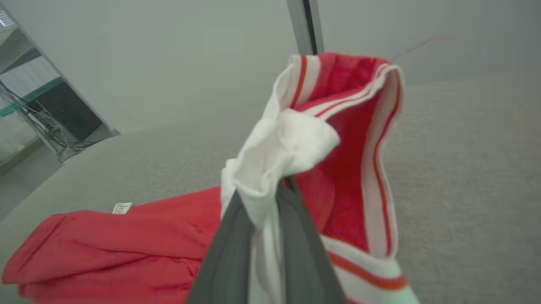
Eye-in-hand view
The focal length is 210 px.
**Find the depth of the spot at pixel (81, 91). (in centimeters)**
84.3

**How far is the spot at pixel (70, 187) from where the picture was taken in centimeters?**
37.7

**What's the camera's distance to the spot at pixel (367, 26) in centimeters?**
47.7

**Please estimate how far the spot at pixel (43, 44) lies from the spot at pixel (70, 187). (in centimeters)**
71.7

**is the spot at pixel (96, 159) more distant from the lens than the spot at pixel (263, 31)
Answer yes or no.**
No

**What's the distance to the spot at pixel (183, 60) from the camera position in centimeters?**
64.4

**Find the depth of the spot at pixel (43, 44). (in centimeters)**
70.7

